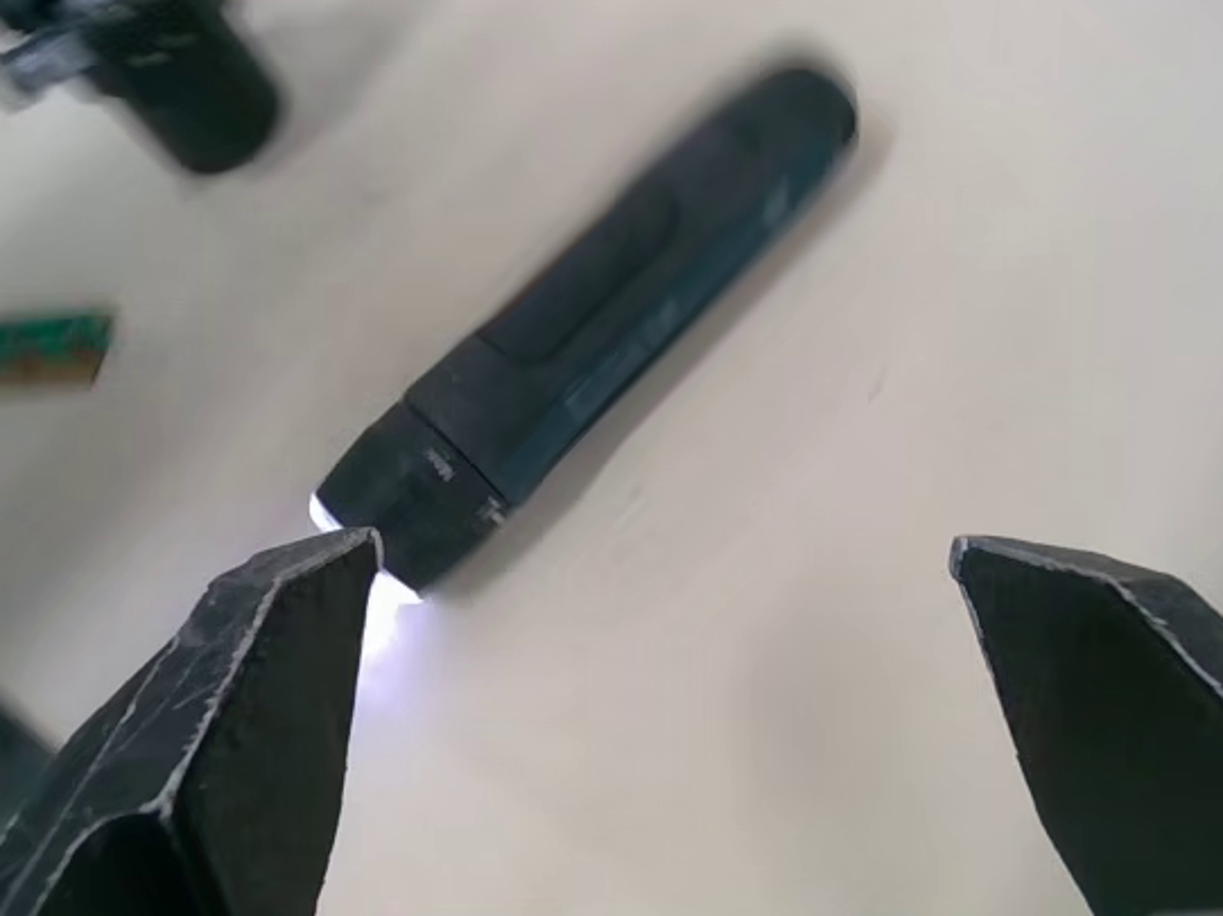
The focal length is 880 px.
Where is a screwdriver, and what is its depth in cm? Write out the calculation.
Location: (591, 329)
Endpoints: (546, 265), (649, 369)
Size in the image = sqrt((649 - 546)^2 + (369 - 265)^2) = 146 px
True size: about 3.6 cm
Depth = focal length * true size / size in the image = 880 * 3.6 / 146 = 21.7 cm
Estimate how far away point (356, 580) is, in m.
0.093
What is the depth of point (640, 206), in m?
0.214
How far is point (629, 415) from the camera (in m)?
0.217
